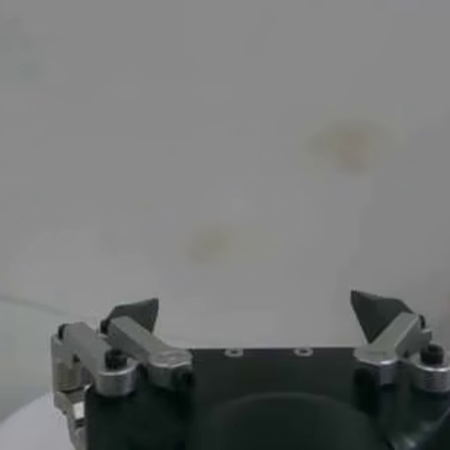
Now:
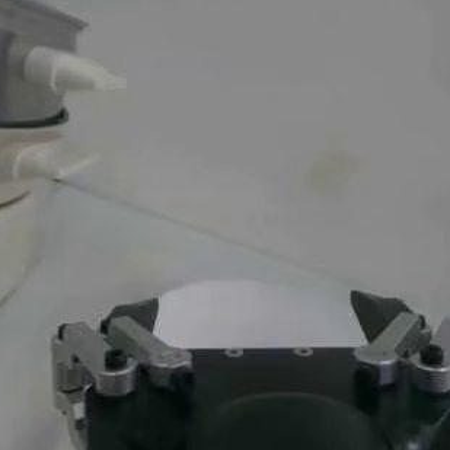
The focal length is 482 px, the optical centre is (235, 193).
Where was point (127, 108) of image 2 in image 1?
out of view
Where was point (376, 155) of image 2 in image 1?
[250, 226]
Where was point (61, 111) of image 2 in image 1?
out of view
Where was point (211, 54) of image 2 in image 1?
[79, 142]
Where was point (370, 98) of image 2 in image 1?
[238, 173]
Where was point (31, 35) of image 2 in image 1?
out of view
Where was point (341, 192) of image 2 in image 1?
[221, 265]
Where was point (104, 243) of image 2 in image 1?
out of view
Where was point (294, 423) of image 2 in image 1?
on the gripper
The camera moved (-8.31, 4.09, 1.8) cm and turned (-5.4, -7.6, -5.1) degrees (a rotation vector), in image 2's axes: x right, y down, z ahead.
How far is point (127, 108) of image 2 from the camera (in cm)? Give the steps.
In image 1: out of view, so can't triangulate
Estimated depth ~ 66.3 cm
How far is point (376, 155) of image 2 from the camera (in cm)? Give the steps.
In image 1: (250, 226)
Lens distortion: small
Corrected for the turn = (250, 226) rotated by (5.4, 7.6, 5.1) degrees = (313, 185)
Parallax in x = 313 - 376 = -63 px
Pixels from centre = 313 - 235 = 78 px
Depth = (focal length * move right - pixels from centre * move ahead) / parallax = (482 * (-8.31) - 78 * 1.8) / (-63) = (-4005.42 - 140.4) / (-63) = -4145.82 / (-63) = 65.8 cm
